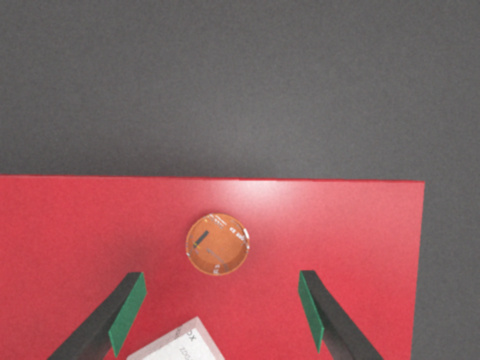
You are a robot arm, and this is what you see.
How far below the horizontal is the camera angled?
84°
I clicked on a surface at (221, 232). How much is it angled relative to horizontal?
0°
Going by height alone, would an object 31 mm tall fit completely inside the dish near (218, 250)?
nope
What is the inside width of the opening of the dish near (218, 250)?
64 mm
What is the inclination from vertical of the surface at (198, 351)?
90°
